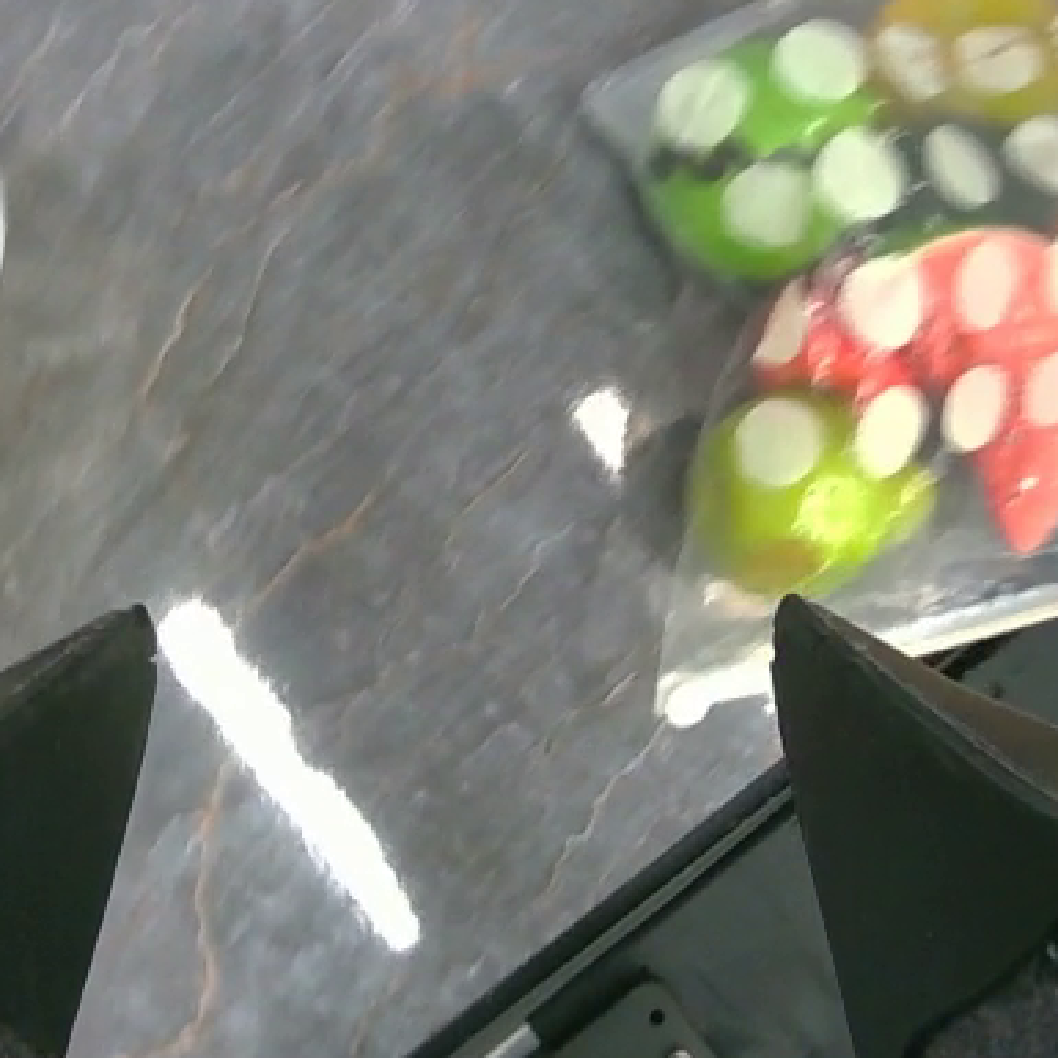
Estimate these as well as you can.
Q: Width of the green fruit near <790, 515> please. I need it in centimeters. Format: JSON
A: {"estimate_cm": 6.9}
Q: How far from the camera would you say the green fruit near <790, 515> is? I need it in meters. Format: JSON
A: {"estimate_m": 0.356}
